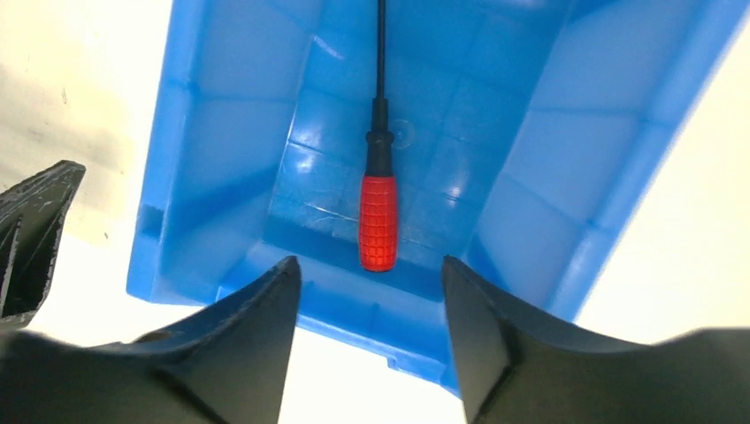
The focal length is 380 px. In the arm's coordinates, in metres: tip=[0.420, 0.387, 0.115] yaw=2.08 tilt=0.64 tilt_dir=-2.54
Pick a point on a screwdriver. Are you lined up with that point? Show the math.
Screwdriver: at (378, 199)
Going straight down, the gripper lands at: (382, 216)
Offset right in the picture ≈ -0.002 m
Offset up in the picture ≈ 0.009 m
Picture right, in the arm's axes = (cos(yaw), sin(yaw)) = (cos(2.08), sin(2.08)) = (-0.487, 0.873)
Picture up, in the arm's axes = (-sin(yaw), cos(yaw)) = (-0.873, -0.487)
Move = offset right × picture right + offset up × picture up = -0.002 × (-0.487, 0.873) + 0.009 × (-0.873, -0.487) = (-0.007, -0.006) m
Goal = tip + move = (0.420, 0.387) + (-0.007, -0.006) = (0.413, 0.381) m
Length of the move = √((-0.007)² + (-0.006)²) = 0.009 m
Lined up (within 0.02 m)? 0.009 < 0.02, so yes
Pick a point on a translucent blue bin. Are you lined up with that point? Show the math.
Translucent blue bin: at (542, 88)
Going straight down, the gripper lands at: (382, 216)
Offset right in the picture ≈ 0.086 m
Offset up in the picture ≈ 0.071 m
Picture right, in the arm's axes = (cos(yaw), sin(yaw)) = (cos(2.08), sin(2.08)) = (-0.487, 0.873)
Picture up, in the arm's axes = (-sin(yaw), cos(yaw)) = (-0.873, -0.487)
Move = offset right × picture right + offset up × picture up = 0.086 × (-0.487, 0.873) + 0.071 × (-0.873, -0.487) = (-0.104, 0.041) m
Goal = tip + move = (0.420, 0.387) + (-0.104, 0.041) = (0.316, 0.428) m
Length of the move = √((-0.104)² + 0.041²) = 0.112 m
Lined up (within 0.02 m)? 0.112 ≥ 0.02, so no
